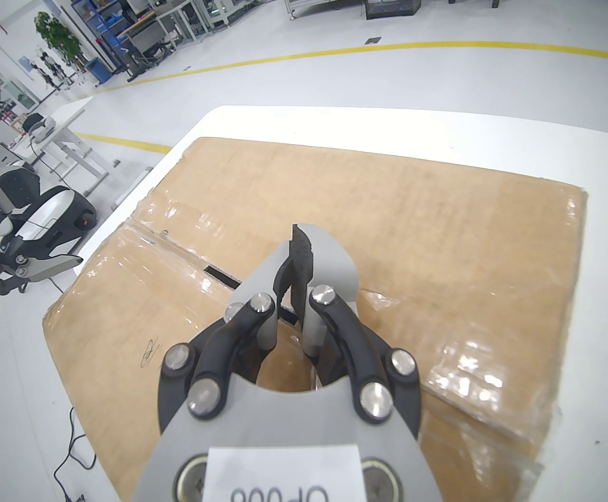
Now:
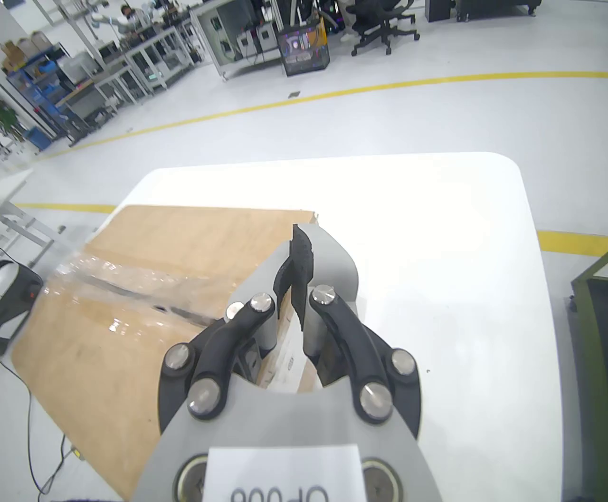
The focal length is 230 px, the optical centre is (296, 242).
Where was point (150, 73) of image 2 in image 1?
[213, 7]
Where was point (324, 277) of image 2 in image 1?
moved
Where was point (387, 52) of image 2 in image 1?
[494, 5]
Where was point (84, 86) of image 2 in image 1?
[146, 18]
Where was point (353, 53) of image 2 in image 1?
[451, 1]
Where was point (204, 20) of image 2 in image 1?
out of view
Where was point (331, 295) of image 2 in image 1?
moved
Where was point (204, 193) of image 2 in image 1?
[281, 139]
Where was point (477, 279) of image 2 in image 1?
out of view
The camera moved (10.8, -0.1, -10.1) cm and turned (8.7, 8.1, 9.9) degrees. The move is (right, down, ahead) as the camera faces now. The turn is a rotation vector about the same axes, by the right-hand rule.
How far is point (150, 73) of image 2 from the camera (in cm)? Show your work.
Match in image 1: (213, 7)
Lens distortion: too large to triangulate
Depth ≈ 394.2 cm
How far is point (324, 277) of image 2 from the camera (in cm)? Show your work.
Match in image 1: it moved, so can't triangulate
Depth ≈ 9.6 cm
